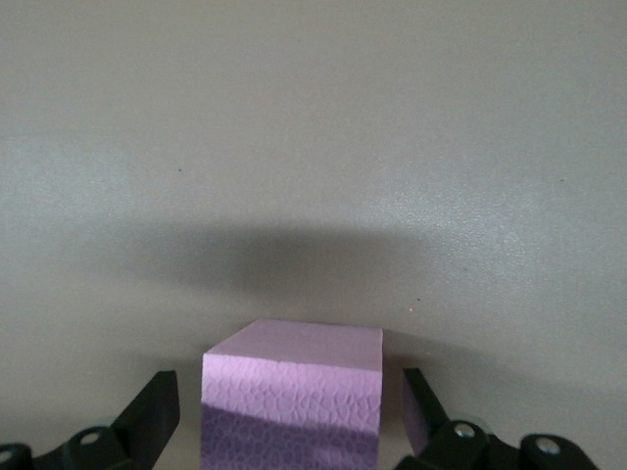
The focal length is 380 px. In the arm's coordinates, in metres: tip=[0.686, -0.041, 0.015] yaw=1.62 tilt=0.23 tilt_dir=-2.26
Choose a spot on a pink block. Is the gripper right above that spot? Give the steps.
Pink block: at (292, 387)
Where the gripper would land: (290, 374)
Offset right in the picture: about 0.010 m
Offset up in the picture: about 0.009 m (measured parallel to the ground, though from here the point appears below the landing spot)
Picture right, in the arm's axes = (cos(yaw), sin(yaw)) = (cos(1.62), sin(1.62)) = (-0.049, 0.999)
Picture up, in the arm's axes = (-sin(yaw), cos(yaw)) = (-0.999, -0.049)
Move = offset right * picture right + offset up * picture up = 0.010 * (-0.049, 0.999) + 0.009 * (-0.999, -0.049) = (-0.009, 0.010) m
Target = tip + move = (0.686, -0.041) + (-0.009, 0.010) = (0.677, -0.031) m
Length of the move = sqrt((-0.009)^2 + 0.010^2) = 0.013 m
Lined up (within 0.02 m)? 0.013 < 0.02, so yes
